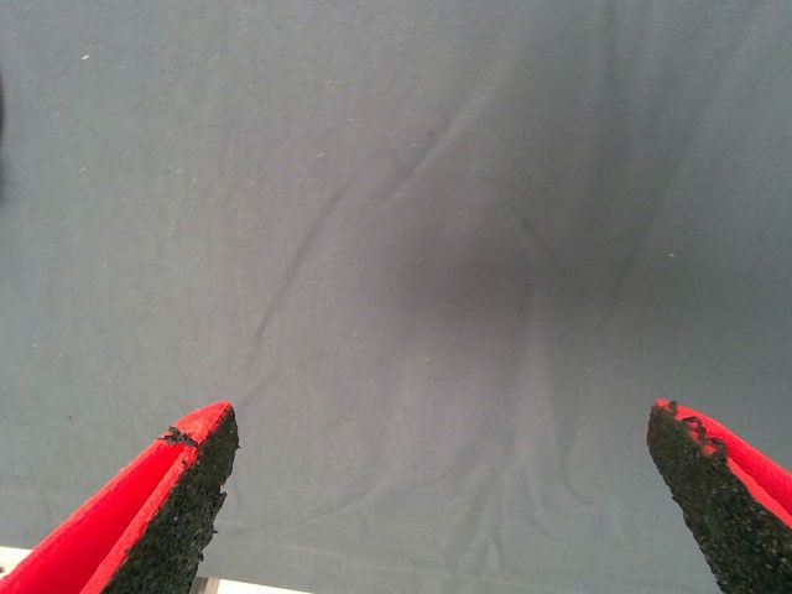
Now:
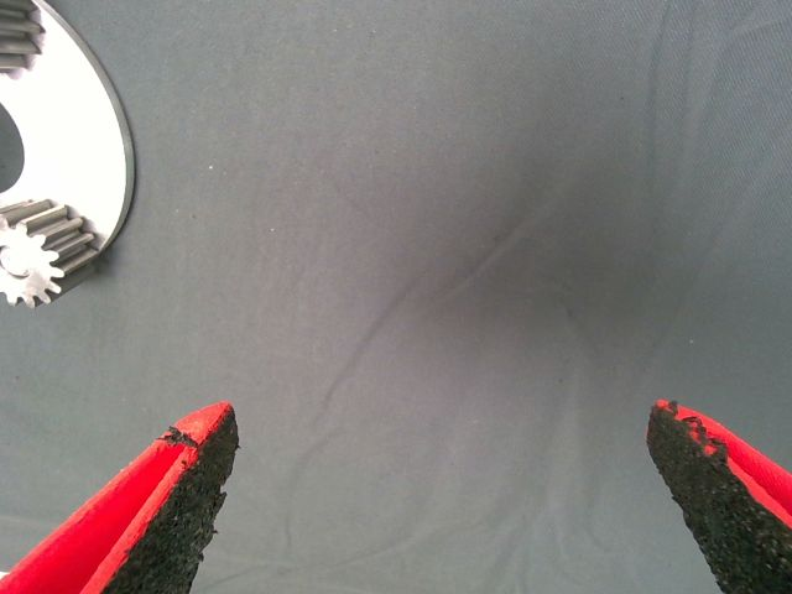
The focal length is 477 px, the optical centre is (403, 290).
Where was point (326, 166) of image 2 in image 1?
[220, 50]
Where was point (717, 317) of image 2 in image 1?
[701, 224]
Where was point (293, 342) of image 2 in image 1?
[212, 271]
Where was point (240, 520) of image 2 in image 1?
hidden
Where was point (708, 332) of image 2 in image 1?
[692, 243]
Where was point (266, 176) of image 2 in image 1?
[153, 66]
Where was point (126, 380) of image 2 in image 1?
[35, 323]
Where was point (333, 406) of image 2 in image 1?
[266, 346]
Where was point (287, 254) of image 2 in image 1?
[191, 164]
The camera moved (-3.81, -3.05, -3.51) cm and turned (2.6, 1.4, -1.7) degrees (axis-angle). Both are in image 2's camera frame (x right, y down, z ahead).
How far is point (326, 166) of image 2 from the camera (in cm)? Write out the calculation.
Same point in image 1: (220, 50)
Lens distortion: small
Corrected for the turn = (220, 50) rotated by (-2.6, -1.4, 1.7) degrees = (217, 69)
Parallax in x = 217 - 326 = -109 px
Pixels from centre = 217 - 403 = -186 px
Depth = (focal length * move right - pixels from centre * move ahead) / parallax = (477 * (-3.81) - (-186) * (-3.51)) / (-109) = (-1817.37 - 652.86) / (-109) = -2470.23 / (-109) = 22.7 cm
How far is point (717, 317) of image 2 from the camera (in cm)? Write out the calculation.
Same point in image 1: (701, 224)
Lens distortion: small
Corrected for the turn = (701, 224) rotated by (-2.6, -1.4, 1.7) degrees = (685, 255)
Parallax in y = 255 - 317 = -62 px
Pixels from centre = 255 - 290 = -35 px
Depth = (focal length * move down - pixels from centre * move ahead) / parallax = (477 * (-3.05) - (-35) * (-3.51)) / (-62) = (-1454.85 - 122.85) / (-62) = -1577.7 / (-62) = 25.4 cm
